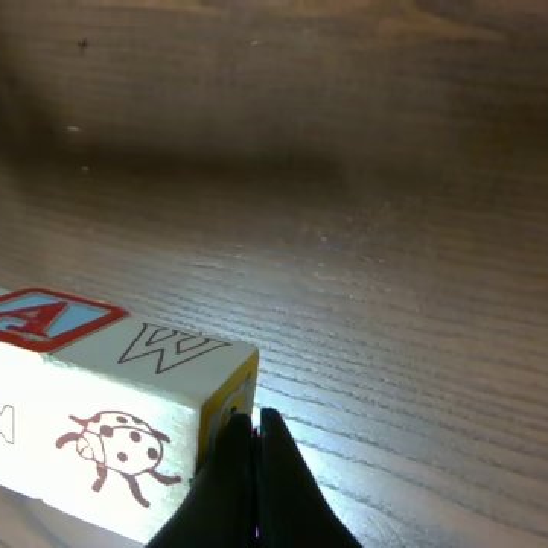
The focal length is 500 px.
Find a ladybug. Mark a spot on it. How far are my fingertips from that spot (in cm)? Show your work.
Where the fingertips would meet: at (239, 453), depth ≈ 9.5 cm
Ladybug: at (117, 442), depth ≈ 8.5 cm
Ahead = object depth − fingertip depth = 8.5 − 9.5 = -1.0 cm
Right of the fingertips ≈ -2.1 cm
Down from the fingertips ≈ -0.5 cm
Total distance = √(ahead² + right² + down²) = √((-1.0)² + (-2.1)² + (-0.5)²) = 2.4 cm
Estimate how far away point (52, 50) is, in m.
0.21
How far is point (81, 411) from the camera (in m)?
0.09
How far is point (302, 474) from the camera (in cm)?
6.9
